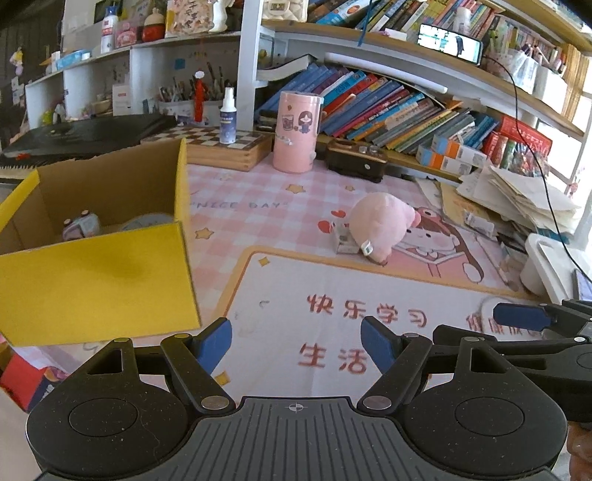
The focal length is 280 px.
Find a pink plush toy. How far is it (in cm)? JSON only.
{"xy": [381, 224], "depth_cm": 31.3}
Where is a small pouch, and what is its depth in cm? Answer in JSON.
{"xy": [80, 226], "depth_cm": 27.7}
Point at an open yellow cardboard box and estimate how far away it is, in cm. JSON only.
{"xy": [96, 274], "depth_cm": 16.4}
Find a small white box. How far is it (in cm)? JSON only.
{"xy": [344, 241], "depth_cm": 36.5}
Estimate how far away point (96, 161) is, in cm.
28.0
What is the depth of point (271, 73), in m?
0.559
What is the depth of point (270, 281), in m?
0.306
